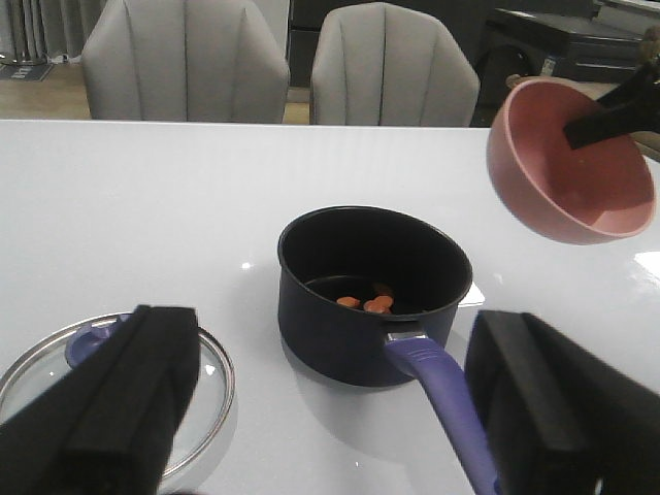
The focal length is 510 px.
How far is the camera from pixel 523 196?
359 mm

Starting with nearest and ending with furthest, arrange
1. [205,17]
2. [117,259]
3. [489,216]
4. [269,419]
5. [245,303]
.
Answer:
1. [269,419]
2. [245,303]
3. [117,259]
4. [489,216]
5. [205,17]

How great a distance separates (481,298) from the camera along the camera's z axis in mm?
543

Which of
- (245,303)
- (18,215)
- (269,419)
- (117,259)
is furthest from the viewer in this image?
(18,215)

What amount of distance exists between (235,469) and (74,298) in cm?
23.7

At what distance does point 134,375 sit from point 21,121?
2.870 ft

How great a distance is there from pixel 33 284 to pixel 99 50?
0.750 metres

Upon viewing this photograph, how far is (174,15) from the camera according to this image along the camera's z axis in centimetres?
119.3

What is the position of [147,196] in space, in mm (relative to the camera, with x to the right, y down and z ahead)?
(-235, -39, 656)

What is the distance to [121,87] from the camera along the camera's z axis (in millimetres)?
1136

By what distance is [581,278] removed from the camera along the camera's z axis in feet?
1.970

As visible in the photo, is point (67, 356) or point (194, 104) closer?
point (67, 356)

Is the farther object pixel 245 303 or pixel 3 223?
pixel 3 223

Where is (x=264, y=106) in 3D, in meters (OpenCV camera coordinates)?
(-0.161, -0.292, 1.238)

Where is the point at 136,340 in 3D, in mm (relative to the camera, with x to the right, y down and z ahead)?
(-35, 20, 92)

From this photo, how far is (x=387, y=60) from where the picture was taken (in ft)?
4.445

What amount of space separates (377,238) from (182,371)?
0.425m

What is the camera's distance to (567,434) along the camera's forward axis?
3.03 inches

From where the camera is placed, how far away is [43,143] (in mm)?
749

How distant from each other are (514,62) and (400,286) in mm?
1784

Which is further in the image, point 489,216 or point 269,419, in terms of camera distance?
point 489,216

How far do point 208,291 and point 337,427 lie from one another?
19.4 cm

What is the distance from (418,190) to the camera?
0.768 metres
